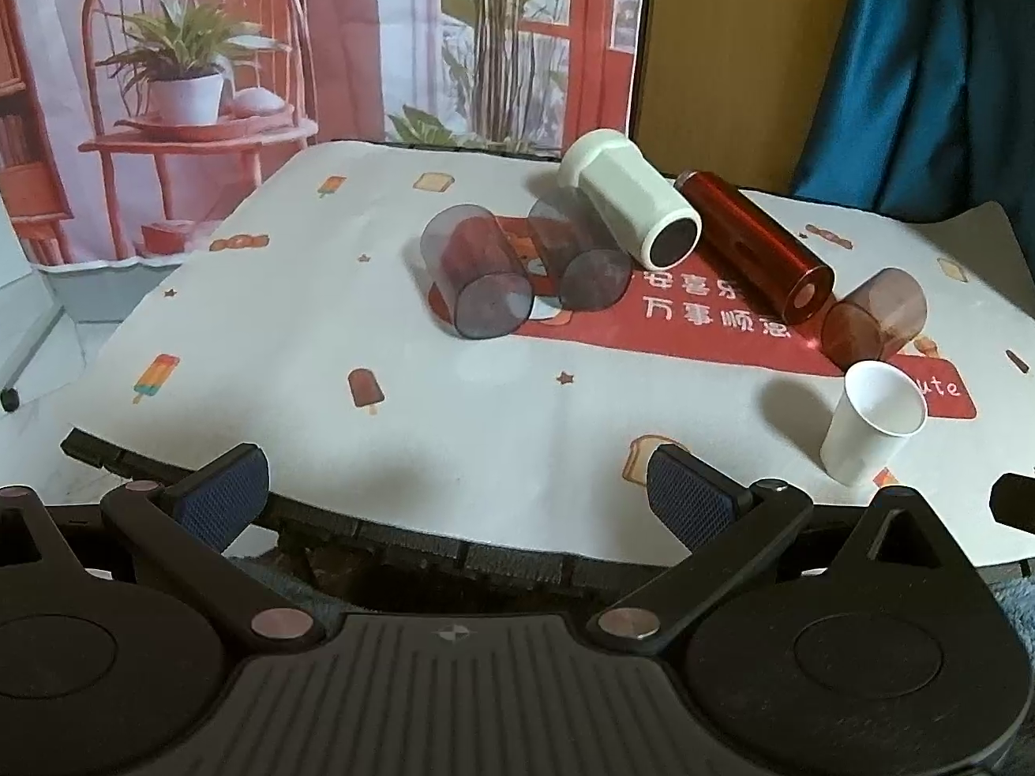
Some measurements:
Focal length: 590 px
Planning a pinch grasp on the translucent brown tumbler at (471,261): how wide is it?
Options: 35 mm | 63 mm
63 mm
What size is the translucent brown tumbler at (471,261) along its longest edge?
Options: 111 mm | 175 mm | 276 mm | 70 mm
111 mm
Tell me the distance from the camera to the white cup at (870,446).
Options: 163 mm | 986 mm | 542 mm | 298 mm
298 mm
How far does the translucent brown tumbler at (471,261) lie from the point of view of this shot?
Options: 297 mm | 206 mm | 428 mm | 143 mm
428 mm
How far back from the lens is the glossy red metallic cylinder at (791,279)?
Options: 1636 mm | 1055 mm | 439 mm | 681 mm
439 mm
